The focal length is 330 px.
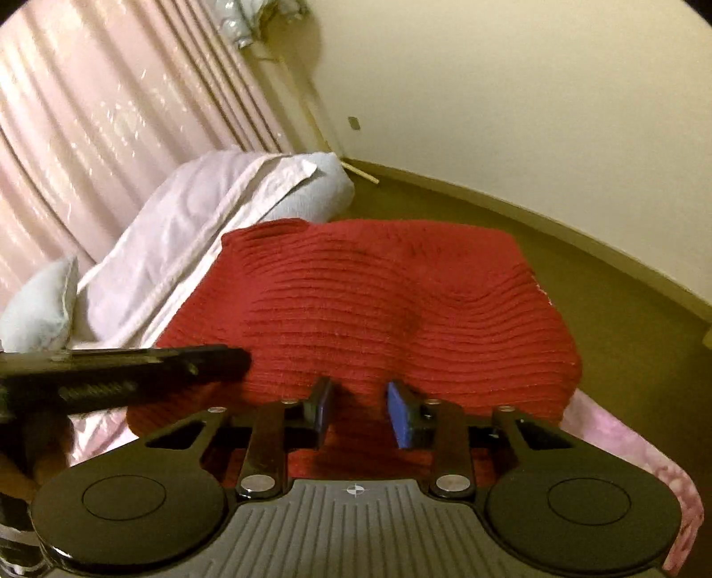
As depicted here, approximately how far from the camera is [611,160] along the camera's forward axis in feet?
2.37

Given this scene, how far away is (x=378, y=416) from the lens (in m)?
0.15

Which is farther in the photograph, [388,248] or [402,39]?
[402,39]

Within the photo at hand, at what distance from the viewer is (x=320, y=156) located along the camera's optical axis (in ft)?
2.10

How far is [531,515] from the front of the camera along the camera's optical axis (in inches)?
1.72

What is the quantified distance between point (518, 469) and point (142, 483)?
0.07 m

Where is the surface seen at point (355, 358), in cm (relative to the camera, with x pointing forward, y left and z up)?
(16.5, -0.1, -2.7)

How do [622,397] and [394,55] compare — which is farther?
[394,55]

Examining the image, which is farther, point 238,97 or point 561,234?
point 238,97

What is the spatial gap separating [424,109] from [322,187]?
907 millimetres

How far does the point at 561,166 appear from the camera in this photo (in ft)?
2.98

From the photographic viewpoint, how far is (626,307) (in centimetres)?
82.8

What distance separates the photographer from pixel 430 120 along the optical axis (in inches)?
48.60

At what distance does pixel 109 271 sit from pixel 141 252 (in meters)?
0.16

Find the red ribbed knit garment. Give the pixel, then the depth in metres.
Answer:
(378, 307), 0.180 metres

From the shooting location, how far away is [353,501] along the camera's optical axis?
2.08 inches

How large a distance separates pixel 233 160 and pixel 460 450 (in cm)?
68.0

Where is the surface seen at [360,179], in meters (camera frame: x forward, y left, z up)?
(1.788, -0.042, 0.708)
